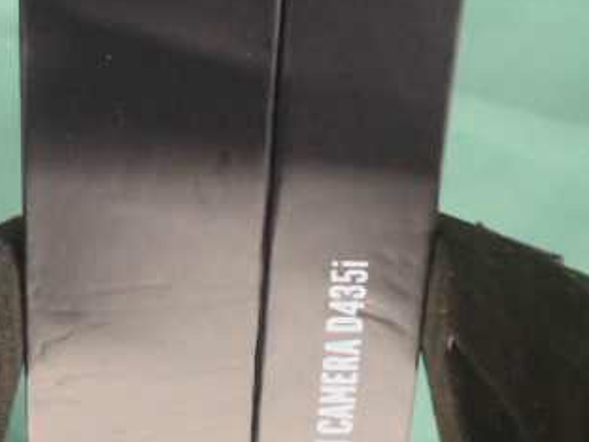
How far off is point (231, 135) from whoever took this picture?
14.7 cm.
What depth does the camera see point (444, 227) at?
14.7 cm.
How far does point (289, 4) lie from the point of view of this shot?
14.0 cm.
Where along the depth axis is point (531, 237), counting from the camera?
50.0 cm.
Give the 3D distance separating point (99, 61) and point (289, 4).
2.3 cm.
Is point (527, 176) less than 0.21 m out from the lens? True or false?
False.
